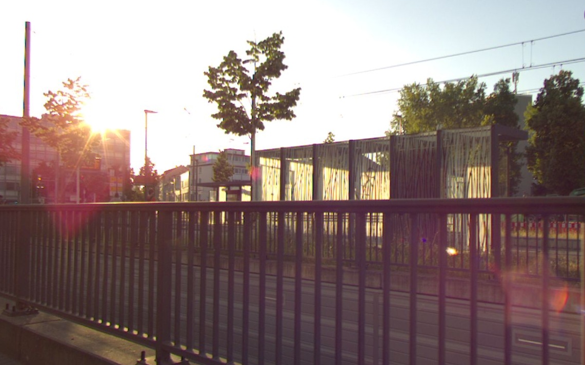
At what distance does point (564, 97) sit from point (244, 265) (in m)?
62.3

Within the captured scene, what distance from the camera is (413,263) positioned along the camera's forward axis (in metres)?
8.41

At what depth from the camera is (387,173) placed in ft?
38.6

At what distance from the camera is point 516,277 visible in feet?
24.4

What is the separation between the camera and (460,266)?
735 centimetres

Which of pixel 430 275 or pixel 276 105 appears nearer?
pixel 430 275

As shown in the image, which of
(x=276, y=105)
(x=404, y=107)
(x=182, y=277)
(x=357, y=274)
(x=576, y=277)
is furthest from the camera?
(x=404, y=107)

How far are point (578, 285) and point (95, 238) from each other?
598 cm

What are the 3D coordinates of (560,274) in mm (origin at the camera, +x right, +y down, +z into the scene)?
(3791, 1259, 7051)

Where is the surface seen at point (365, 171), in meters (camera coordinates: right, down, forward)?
(1.76, -0.27, 12.22)

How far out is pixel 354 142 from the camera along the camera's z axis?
12.5 metres

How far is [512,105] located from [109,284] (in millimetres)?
62312

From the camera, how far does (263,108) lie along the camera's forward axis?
13091mm

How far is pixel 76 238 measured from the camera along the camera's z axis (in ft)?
13.3

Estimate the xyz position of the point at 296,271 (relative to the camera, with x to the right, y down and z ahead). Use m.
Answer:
(0.08, 1.61, 9.47)

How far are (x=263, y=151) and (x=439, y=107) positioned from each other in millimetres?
57326

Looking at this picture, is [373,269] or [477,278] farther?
[373,269]

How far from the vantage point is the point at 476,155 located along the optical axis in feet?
33.9

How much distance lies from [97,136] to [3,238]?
55.3ft

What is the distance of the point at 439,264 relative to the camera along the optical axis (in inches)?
341

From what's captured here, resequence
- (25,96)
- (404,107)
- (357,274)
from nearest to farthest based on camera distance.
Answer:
(357,274) < (25,96) < (404,107)

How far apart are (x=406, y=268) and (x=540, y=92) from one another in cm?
6078

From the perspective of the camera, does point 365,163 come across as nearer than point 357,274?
No
